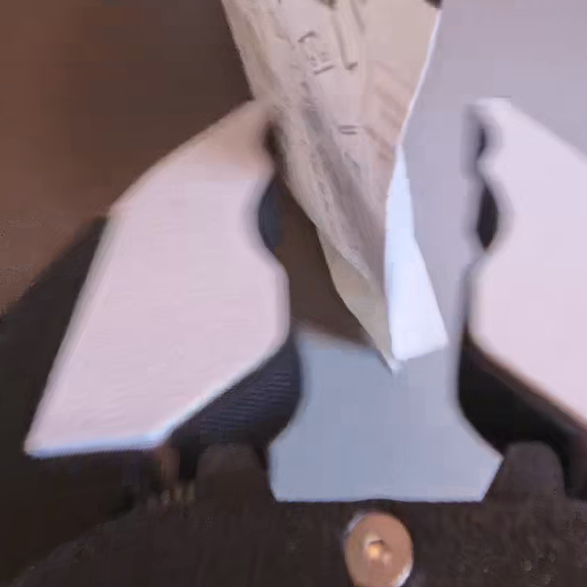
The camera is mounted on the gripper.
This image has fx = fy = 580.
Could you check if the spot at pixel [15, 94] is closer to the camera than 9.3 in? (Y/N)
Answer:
N
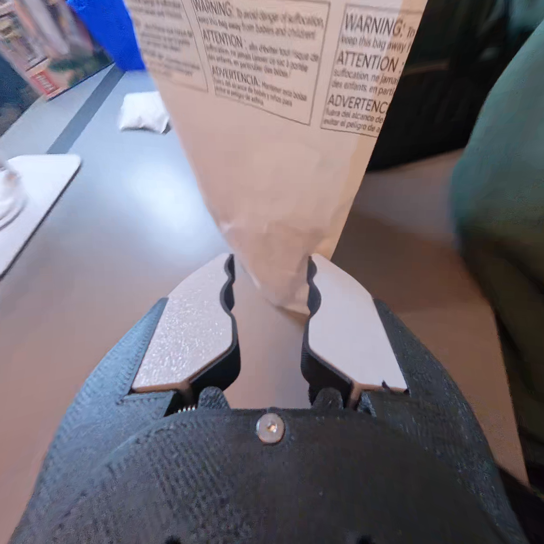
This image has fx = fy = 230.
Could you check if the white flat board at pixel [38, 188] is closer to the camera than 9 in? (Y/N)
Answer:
N
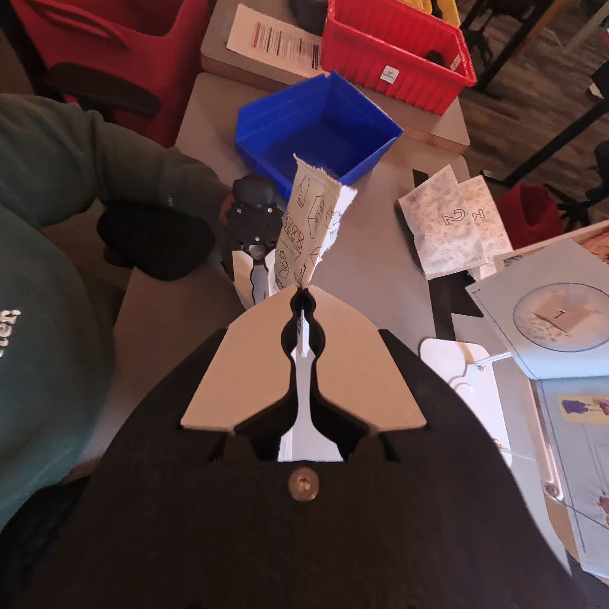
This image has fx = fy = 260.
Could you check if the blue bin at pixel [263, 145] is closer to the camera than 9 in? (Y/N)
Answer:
N
